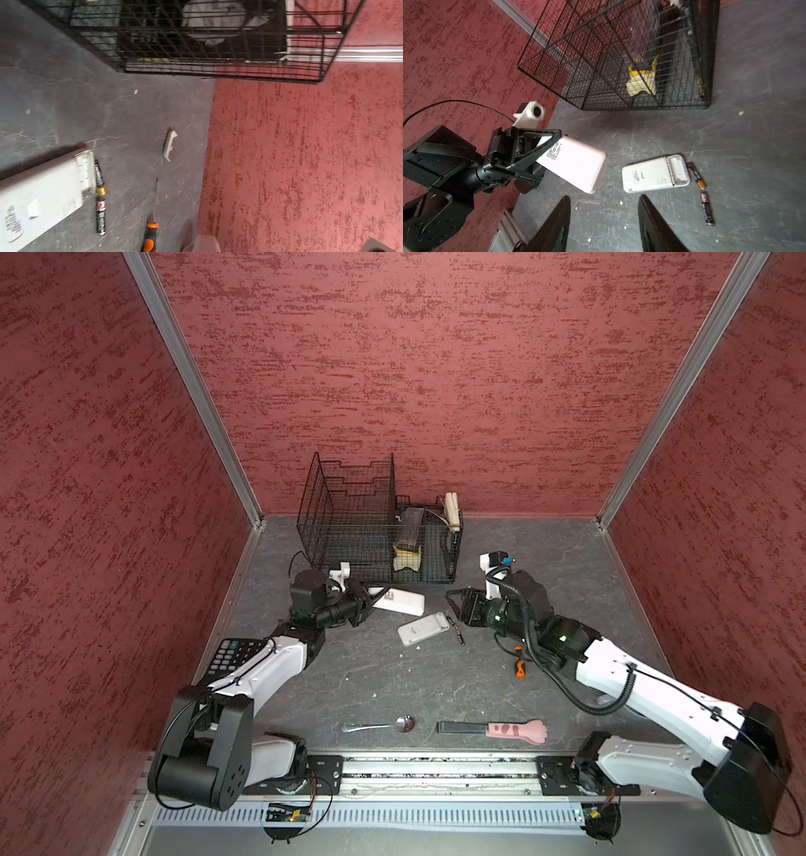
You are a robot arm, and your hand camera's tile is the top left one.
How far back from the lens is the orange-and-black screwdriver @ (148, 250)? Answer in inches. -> 16.5 in
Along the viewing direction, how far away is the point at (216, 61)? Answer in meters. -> 0.286 m
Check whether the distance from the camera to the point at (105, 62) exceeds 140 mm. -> yes
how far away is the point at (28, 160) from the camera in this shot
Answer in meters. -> 0.218 m
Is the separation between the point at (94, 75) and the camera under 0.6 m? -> yes
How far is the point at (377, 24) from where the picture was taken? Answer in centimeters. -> 63.9 cm
